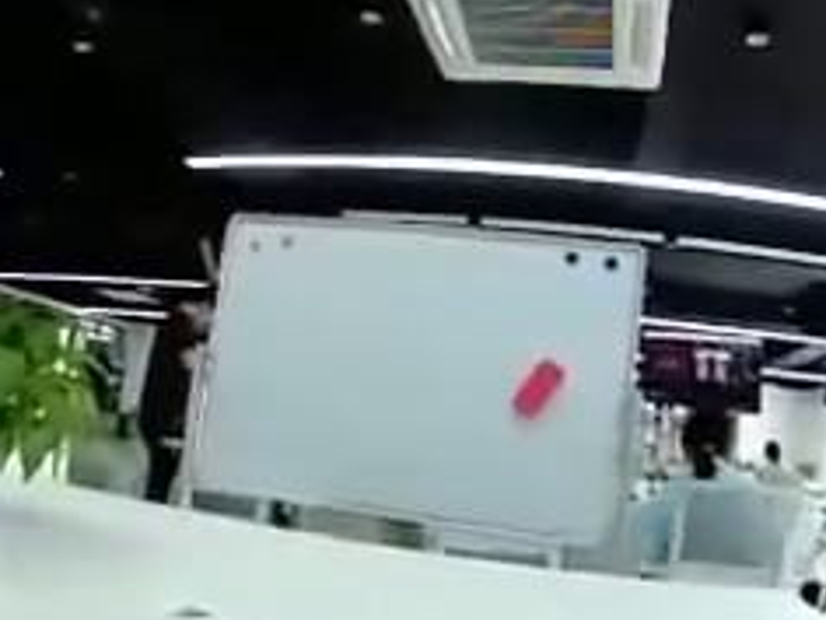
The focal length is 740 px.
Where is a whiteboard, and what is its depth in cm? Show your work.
Position in the image: (369, 355)
Endpoints: (211, 336), (636, 400)
Apparent size = sqrt((636 - 211)^2 + (400 - 336)^2) = 430 px
Actual size ≈ 91.1 cm
Distance from the camera = focal length * actual size / apparent size = 740 * 91.1 / 430 = 156.8 cm
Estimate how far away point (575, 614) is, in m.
0.82
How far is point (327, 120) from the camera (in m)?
3.92
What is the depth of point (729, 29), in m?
2.66
